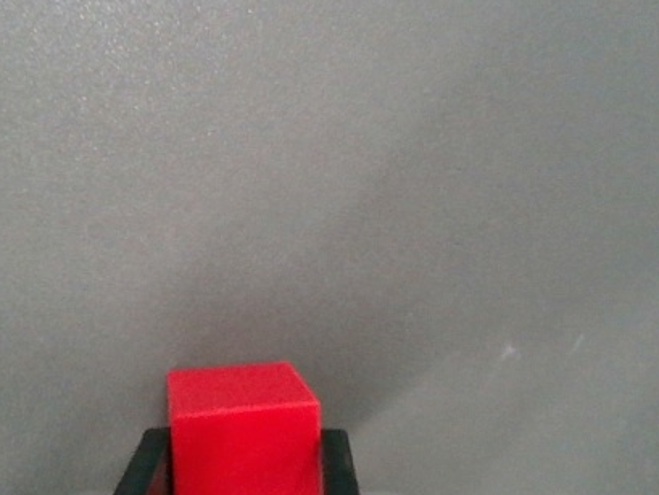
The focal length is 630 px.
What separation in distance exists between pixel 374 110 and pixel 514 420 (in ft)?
0.350

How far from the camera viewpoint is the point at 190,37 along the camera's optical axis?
0.165 m

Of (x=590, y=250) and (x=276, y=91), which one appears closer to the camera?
(x=276, y=91)

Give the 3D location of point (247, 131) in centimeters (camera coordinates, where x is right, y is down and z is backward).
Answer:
(-2.3, -3.2, -17.1)

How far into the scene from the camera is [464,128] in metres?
0.191

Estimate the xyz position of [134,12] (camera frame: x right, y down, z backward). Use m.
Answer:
(-0.051, -0.062, -0.160)

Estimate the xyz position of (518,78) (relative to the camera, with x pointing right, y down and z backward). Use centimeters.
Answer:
(5.7, -5.1, -19.5)

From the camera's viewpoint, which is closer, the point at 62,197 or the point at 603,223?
the point at 62,197

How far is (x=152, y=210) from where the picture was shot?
0.165 meters

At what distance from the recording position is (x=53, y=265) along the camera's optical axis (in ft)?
0.518

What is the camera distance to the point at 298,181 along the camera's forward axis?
17.6cm

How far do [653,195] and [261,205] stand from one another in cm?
13.0

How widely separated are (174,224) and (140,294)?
0.021 metres

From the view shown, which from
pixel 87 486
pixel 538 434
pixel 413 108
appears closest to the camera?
pixel 87 486

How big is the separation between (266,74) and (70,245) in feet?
0.231

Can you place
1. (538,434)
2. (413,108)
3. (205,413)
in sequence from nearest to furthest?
(205,413)
(413,108)
(538,434)

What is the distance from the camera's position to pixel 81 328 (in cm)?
16.1

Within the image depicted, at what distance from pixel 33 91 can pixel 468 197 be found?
126 millimetres

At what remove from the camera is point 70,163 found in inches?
6.21

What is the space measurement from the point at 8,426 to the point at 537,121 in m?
0.176

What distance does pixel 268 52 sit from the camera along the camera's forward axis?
172mm

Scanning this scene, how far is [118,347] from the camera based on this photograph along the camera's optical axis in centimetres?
16.4

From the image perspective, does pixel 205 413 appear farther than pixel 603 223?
No
